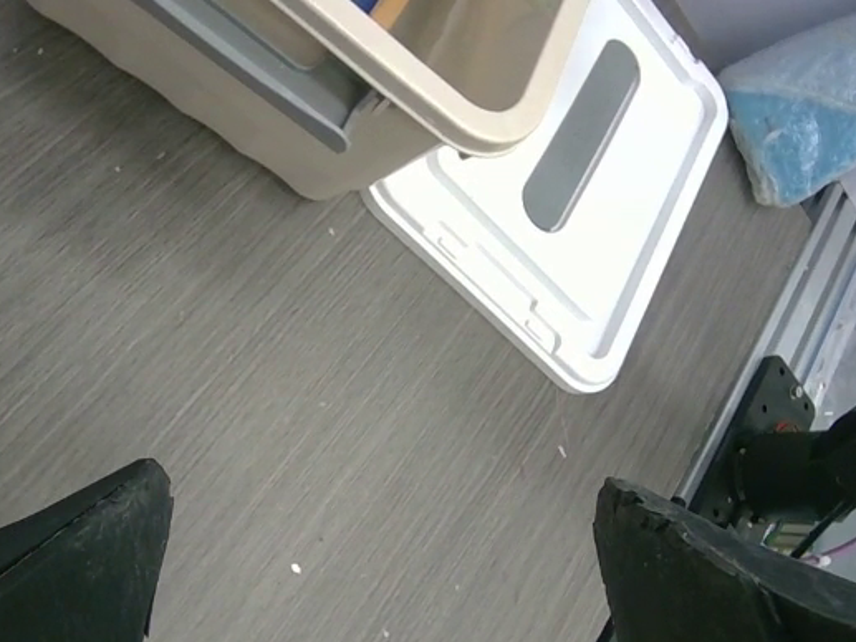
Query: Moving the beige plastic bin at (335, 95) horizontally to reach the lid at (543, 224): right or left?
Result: right
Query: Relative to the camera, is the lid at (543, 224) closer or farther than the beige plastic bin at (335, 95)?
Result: farther
